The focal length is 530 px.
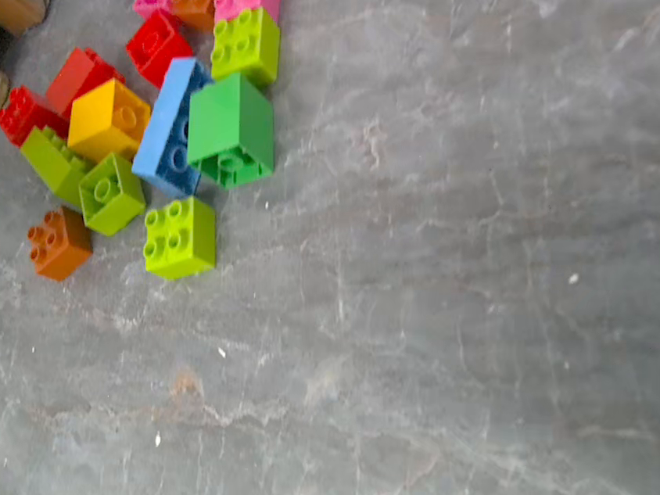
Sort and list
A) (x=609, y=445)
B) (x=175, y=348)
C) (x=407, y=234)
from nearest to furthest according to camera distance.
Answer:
(x=609, y=445) → (x=407, y=234) → (x=175, y=348)

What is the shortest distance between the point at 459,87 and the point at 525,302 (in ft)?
0.301

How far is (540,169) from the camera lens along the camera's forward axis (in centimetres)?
21.1

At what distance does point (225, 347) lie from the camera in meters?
0.249

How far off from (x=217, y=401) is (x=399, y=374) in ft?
0.290

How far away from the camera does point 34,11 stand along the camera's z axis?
42.5 centimetres

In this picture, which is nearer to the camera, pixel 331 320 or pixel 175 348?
pixel 331 320

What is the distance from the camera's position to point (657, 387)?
176mm

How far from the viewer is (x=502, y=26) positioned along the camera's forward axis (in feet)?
0.775

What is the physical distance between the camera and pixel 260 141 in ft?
0.858

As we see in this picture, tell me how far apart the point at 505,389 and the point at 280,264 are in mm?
109

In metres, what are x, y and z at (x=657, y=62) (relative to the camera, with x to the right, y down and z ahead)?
(0.114, -0.061, 0.205)

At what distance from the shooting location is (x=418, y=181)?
9.11 inches

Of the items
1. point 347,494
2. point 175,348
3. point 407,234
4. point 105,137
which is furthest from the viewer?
point 105,137

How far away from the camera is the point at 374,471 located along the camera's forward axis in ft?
0.665

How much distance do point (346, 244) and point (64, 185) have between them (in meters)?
0.182

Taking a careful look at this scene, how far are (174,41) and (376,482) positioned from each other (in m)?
0.249

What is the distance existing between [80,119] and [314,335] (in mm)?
200

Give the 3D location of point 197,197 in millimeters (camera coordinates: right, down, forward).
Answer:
(-76, -26, 288)

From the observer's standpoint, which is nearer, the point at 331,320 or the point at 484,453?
the point at 484,453

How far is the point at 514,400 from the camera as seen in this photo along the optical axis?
19.1 centimetres

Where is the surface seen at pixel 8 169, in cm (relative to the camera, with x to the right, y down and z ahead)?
(-25.8, -5.8, 39.0)
